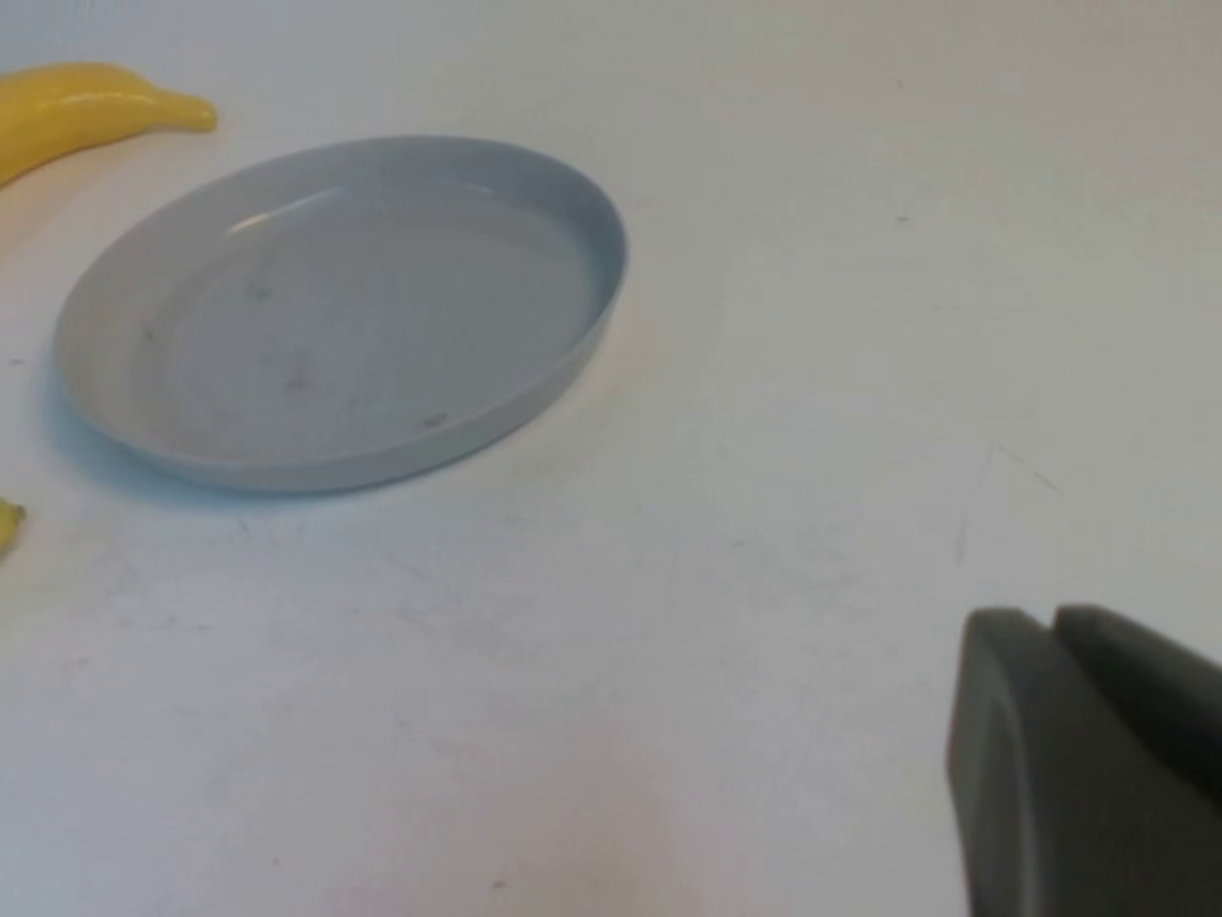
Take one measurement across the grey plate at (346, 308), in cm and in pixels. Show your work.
Actual size ≈ 18.2 cm
Edges: (64, 387), (626, 247)
Size in pixels = √((626 - 64)² + (387 - 247)²) = 579 px
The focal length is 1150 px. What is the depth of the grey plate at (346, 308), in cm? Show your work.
Depth = focal length · actual size / size in pixels = 1150 · 18.2 / 579 = 36.1 cm
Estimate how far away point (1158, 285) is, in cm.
36.9
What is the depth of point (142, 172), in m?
0.49
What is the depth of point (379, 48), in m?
0.56
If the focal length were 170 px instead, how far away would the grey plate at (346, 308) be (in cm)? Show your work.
Depth = focal length · actual size / size in pixels = 170 · 18.2 / 579 = 5.3 cm
